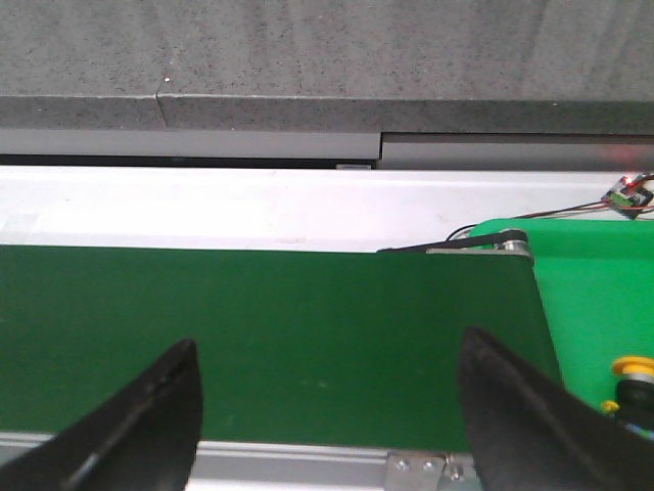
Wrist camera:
claw tip to the belt at (267, 339) distance (cm): 23
camera-to-bright green bin at (598, 297) distance (cm): 43
jaw tip to the button at (633, 371) distance (cm): 33
the bright green bin at (598, 297) L/R of the gripper: right
